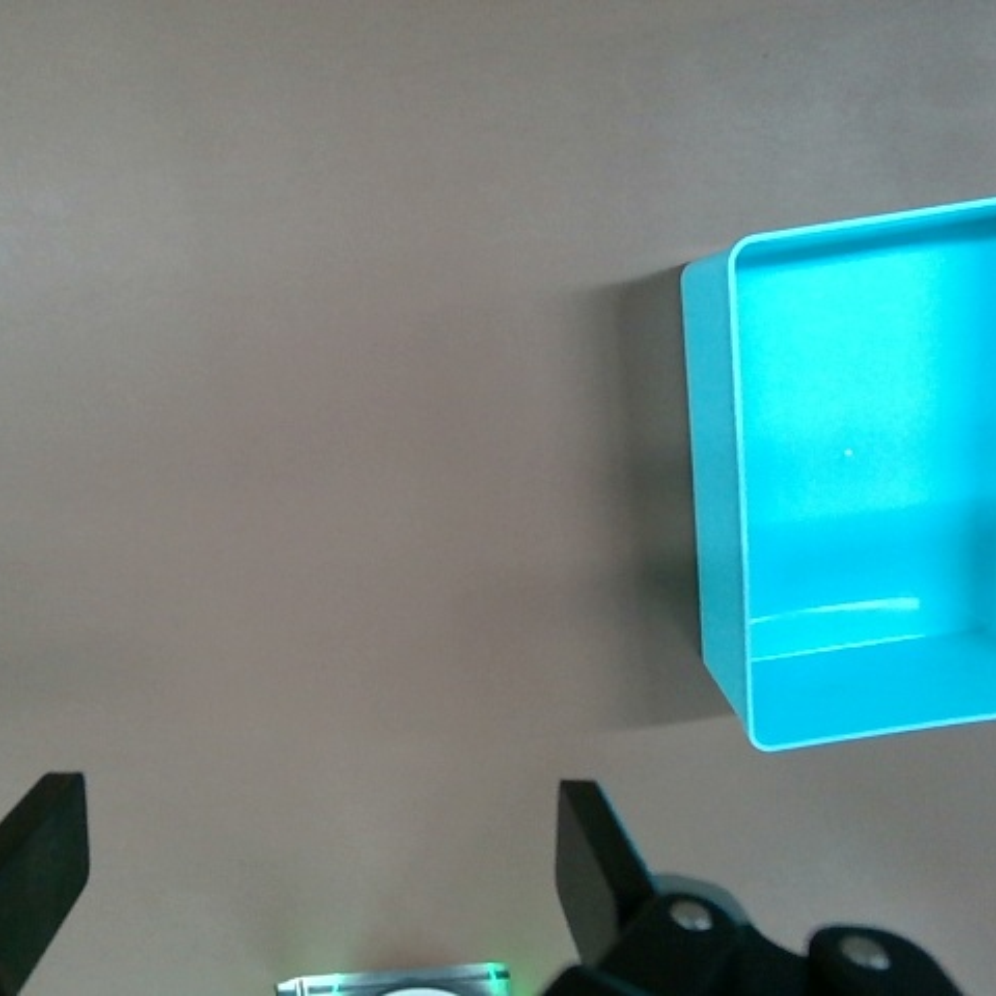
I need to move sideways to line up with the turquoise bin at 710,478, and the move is 23.6cm right.
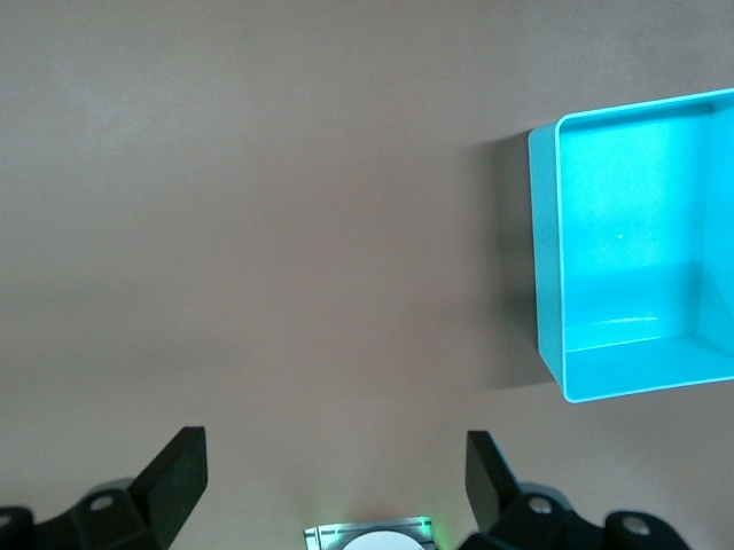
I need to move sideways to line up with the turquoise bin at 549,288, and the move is 23.2cm right.
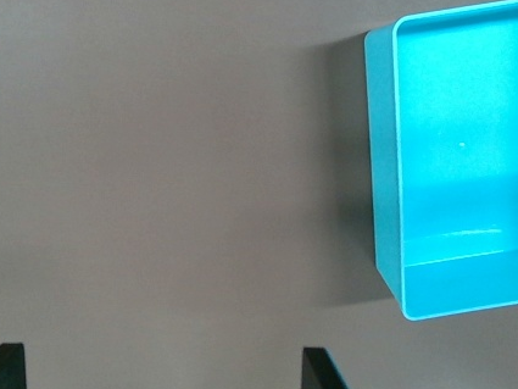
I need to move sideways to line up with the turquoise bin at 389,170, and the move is 22.1cm right.
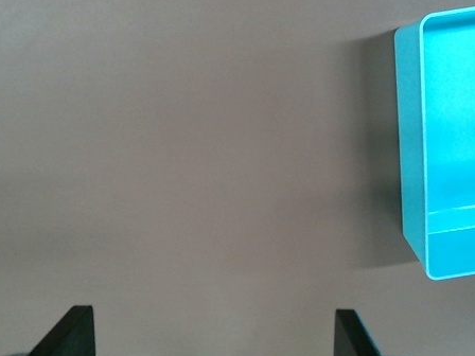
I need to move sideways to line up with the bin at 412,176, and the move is 23.4cm right.
